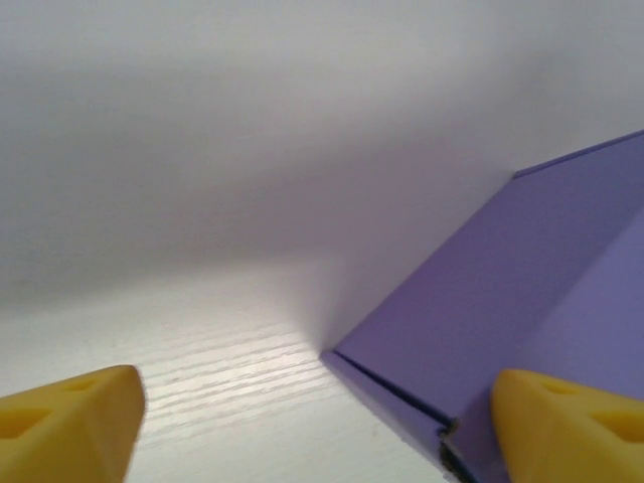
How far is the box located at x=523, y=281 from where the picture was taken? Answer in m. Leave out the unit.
0.127
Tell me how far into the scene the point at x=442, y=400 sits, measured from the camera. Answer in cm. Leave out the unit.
10.3
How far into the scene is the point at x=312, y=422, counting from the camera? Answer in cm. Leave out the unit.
18.2
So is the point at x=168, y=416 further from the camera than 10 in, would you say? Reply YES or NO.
NO.
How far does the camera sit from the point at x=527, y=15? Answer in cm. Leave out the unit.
22.3
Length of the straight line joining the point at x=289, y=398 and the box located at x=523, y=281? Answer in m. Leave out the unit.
0.110
